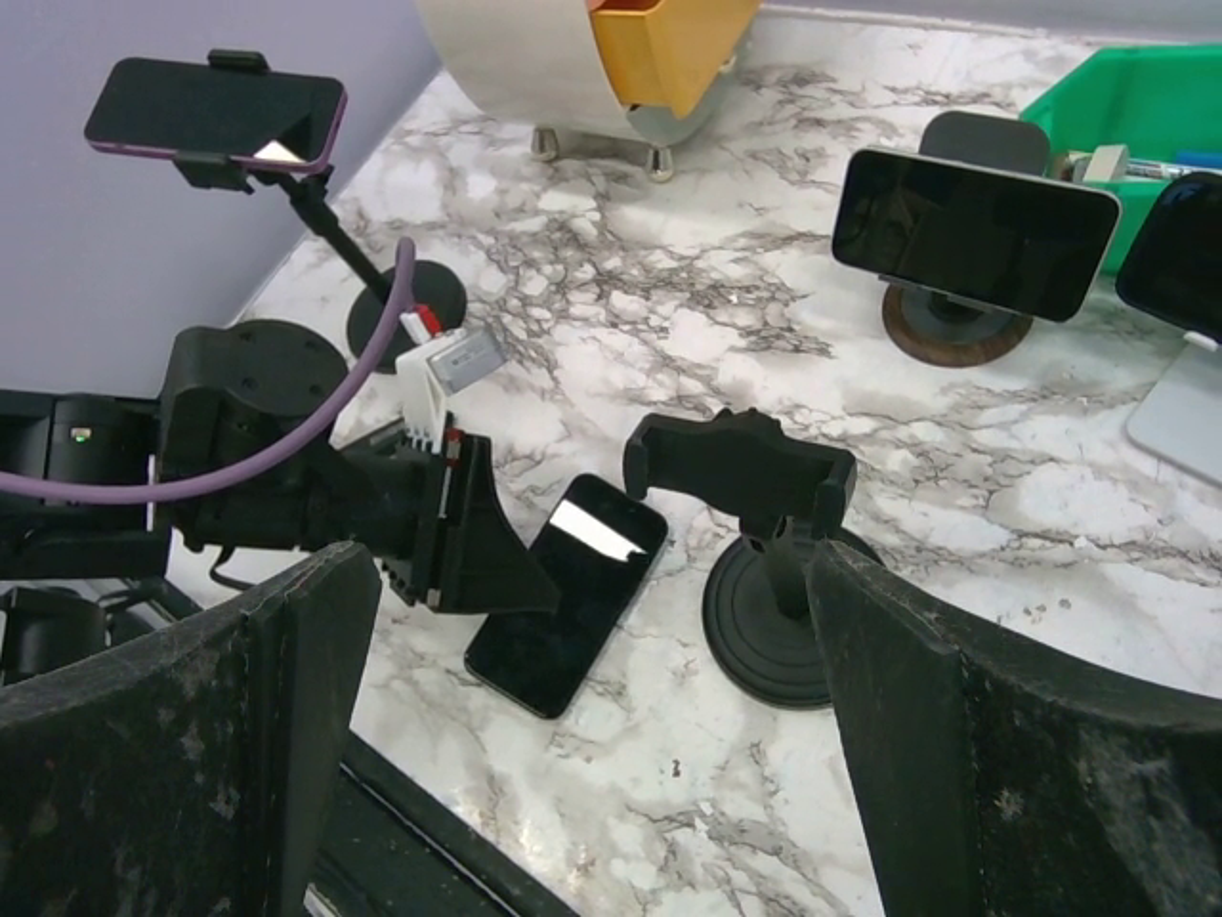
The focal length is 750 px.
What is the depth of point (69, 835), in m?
0.068
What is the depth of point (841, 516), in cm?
24.2
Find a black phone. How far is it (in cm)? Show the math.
Position in the image: (273, 123)
Opposite edges: (98, 102), (336, 128)
Size in the image = √((336 − 98)² + (128 − 102)²) = 239 px
Actual size ≈ 14.5 cm
Distance from the camera = focal length × actual size ÷ size in the image = 750 × 14.5 ÷ 239 = 45.5 cm
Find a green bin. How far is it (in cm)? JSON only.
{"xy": [1152, 100], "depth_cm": 47.1}
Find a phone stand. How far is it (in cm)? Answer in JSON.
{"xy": [787, 488], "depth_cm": 25.5}
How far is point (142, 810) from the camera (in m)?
0.078
